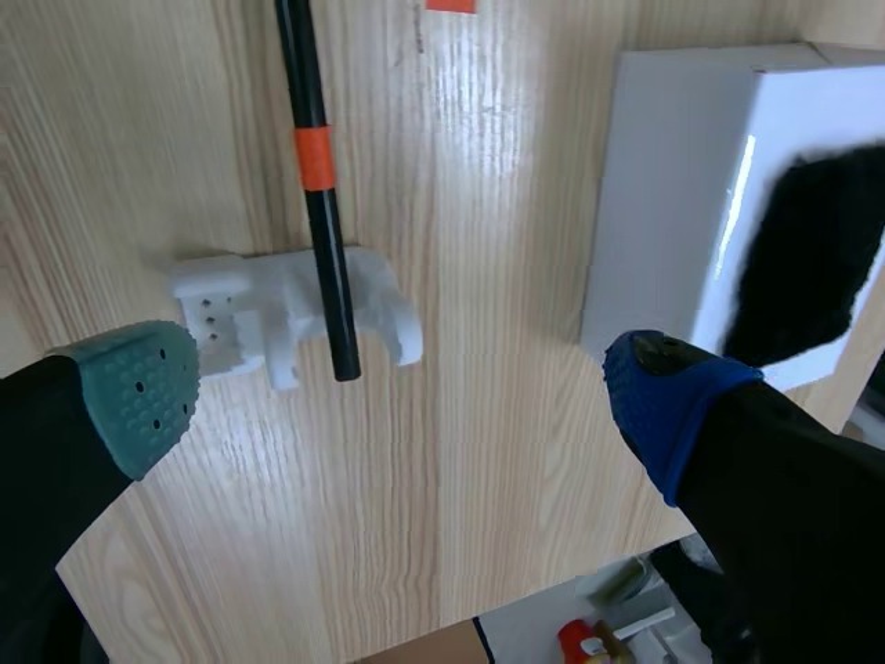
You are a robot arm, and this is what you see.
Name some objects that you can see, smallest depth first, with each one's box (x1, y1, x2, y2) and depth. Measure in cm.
1. white box: [581, 44, 885, 390]; 19.7 cm
2. white plastic holder: [171, 246, 423, 390]; 20.0 cm
3. black rod: [275, 0, 361, 382]; 20.9 cm

